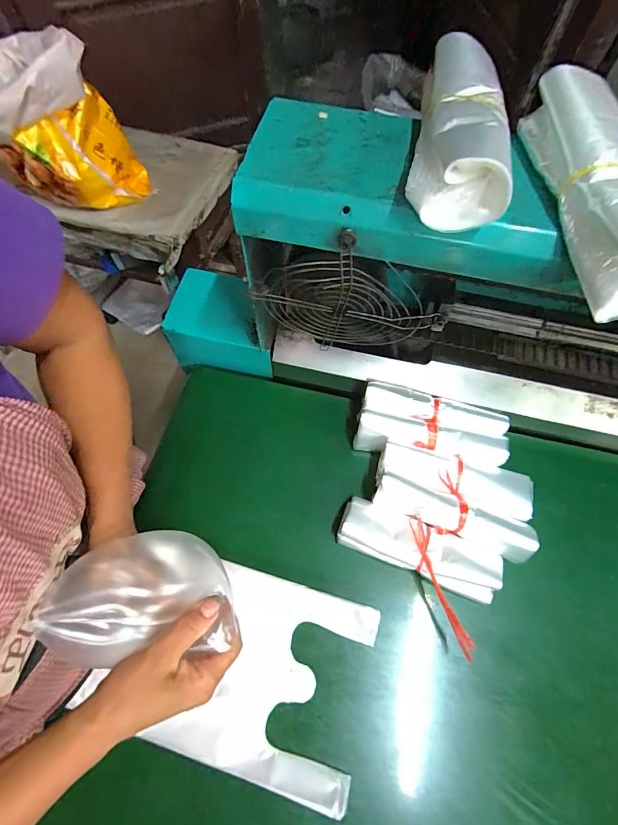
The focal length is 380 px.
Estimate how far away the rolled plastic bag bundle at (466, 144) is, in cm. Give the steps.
Endpoints: (475, 39), (441, 232)
Real size ≈ 16.6 cm
Apparent size = √((475 - 441)² + (232 - 39)²) = 196 px
Depth = focal length × real size / apparent size = 380 × 16.6 / 196 = 32.2 cm
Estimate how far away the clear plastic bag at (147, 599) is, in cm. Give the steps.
Endpoints: (29, 624), (232, 596)
Real size ≈ 16.3 cm
Apparent size = √((232 - 29)² + (624 - 596)²) = 205 px
Depth = focal length × real size / apparent size = 380 × 16.3 / 205 = 30.2 cm
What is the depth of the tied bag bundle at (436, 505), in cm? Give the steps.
Endpoints: (377, 467), (538, 539)
Real size ≈ 24.1 cm
Apparent size = √((538 - 377)² + (539 - 467)²) = 176 px
Depth = focal length × real size / apparent size = 380 × 24.1 / 176 = 52.0 cm
